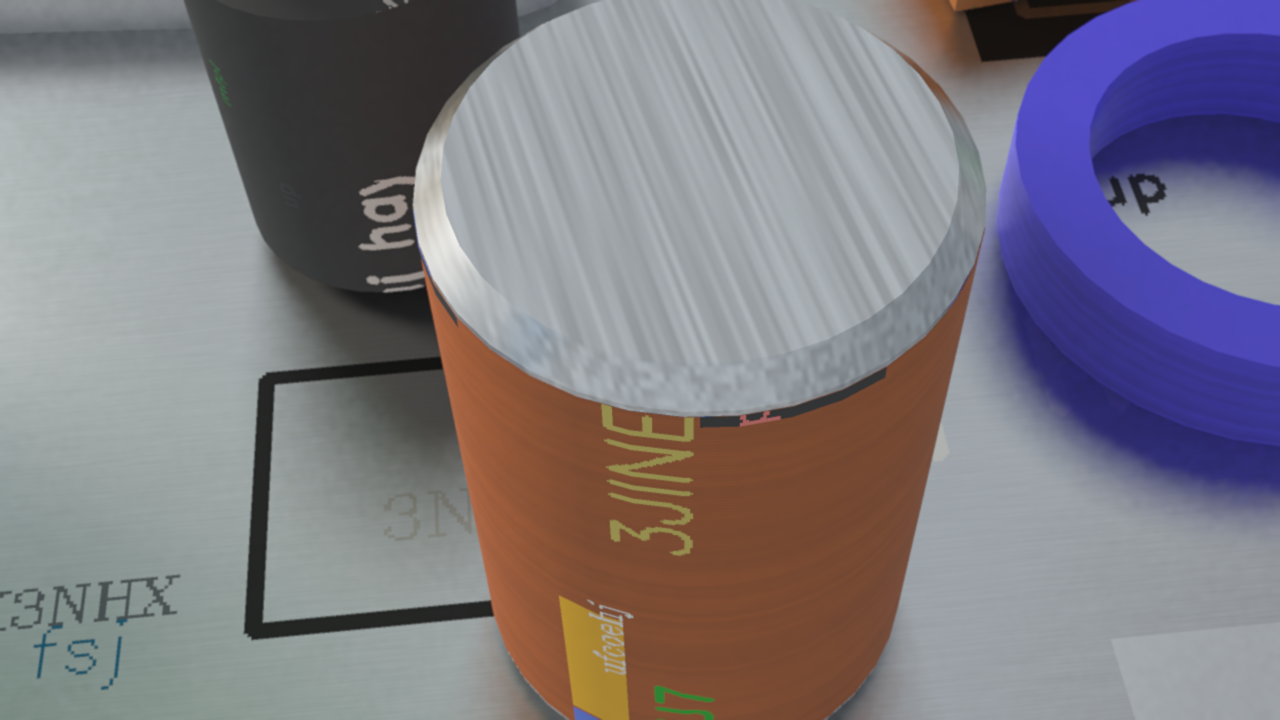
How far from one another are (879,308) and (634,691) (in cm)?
8.8

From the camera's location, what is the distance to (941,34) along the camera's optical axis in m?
0.376

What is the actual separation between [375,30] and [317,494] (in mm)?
90

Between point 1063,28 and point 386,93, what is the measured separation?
0.580ft

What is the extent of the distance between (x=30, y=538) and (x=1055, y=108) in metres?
0.220

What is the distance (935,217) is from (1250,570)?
13.2 cm

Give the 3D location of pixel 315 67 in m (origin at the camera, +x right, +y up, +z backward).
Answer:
(-0.057, 0.051, -0.275)

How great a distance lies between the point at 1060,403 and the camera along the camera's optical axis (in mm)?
311

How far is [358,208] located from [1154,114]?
0.588 feet

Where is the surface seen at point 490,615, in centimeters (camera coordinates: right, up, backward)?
(-2.7, -4.6, -28.6)

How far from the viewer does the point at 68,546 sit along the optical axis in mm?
296

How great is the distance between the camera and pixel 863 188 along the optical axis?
198mm

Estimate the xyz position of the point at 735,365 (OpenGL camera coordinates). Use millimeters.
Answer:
(11, -1, -182)

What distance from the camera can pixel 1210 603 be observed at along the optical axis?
11.19 inches

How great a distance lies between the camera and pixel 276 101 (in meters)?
0.284

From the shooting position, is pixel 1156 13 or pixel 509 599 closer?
pixel 509 599

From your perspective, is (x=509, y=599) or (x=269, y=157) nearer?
(x=509, y=599)

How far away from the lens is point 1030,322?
12.73 inches

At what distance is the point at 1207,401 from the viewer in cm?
29.9

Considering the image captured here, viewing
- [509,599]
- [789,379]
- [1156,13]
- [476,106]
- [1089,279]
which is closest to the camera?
[789,379]

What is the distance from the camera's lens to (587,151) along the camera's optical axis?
203 mm

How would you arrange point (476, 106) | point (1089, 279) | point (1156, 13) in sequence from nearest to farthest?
point (476, 106)
point (1089, 279)
point (1156, 13)
